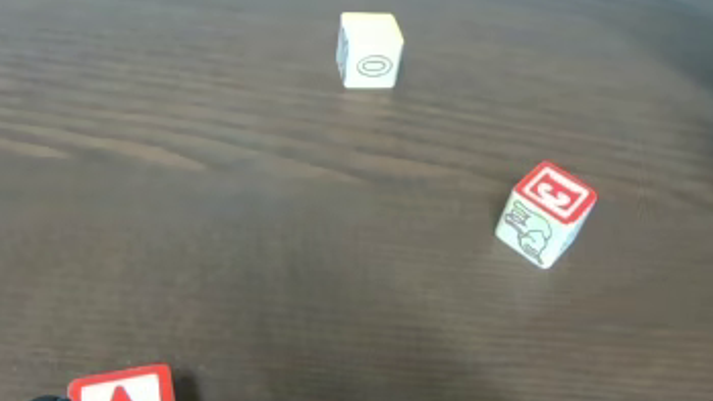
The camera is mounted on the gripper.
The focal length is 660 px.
What's the distance from my viewpoint to the red-faced block at (546, 214)? Answer in a sentence.
It's 28.0 cm away.
Of the two, the surface at (447, 338) and the yellowish block at (373, 47), which is closest to the camera? Answer in a sentence.
The surface at (447, 338) is closest.
Estimate how far the yellowish block at (373, 47) lies from the red-faced block at (546, 214) in the physical scene. Tell me briefly.
roughly 13.7 cm
Quick one: depth of the surface at (367, 117)? Answer in a sentence.
Its depth is about 35.7 cm.
How far does the camera sit from the surface at (500, 322)? Answer in a sentence.
It's about 27.5 cm away.
Looking at this photo, would you say the surface at (306, 151) is nearer to the camera than the surface at (172, 247)? Reply YES or NO.
NO
What distance separates the surface at (508, 62) from the camera? Answer in a sentence.
The surface at (508, 62) sits about 41.3 cm away.
Say the depth of the surface at (163, 176). Tell me briefly.
Roughly 30.9 cm from the viewpoint.
